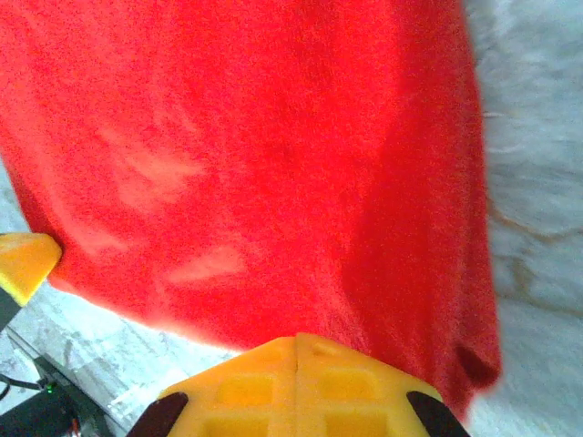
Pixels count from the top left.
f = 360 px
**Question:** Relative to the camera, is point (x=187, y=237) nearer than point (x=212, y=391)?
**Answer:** Nope

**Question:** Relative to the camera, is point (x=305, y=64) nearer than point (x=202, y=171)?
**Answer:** Yep

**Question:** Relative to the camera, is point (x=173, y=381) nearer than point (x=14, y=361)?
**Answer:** Yep

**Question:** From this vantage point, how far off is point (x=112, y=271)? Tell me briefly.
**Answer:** Somewhere near 7.2 inches.

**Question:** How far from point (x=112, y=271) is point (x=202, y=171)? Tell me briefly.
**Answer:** Estimated: 4.1 inches.

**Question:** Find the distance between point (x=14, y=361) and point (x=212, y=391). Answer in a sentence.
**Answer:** I get 30.7 inches.

